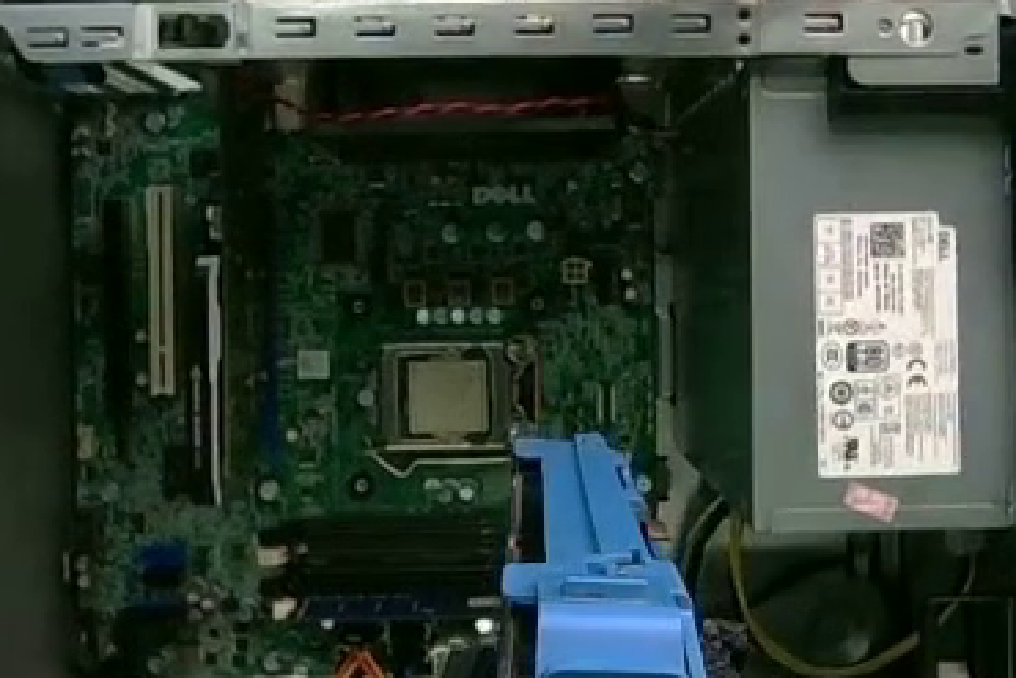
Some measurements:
Before I pick it up, is the white sticker at <885, 267> wider than 8 cm? Answer yes or no.
No.
Can you estimate how far the green motherboard at <328, 322> is from the white sticker at <885, 267>? [centimeters]
23.3 cm.
What distance is the green motherboard from the camera at? [centimeters]
45.6 cm.
Whats the length of the white sticker at <885, 267>
[centimeters]
7.7 cm.
how far away is the white sticker at <885, 267> from the camera in this shot
[centimeters]
32.0 cm.
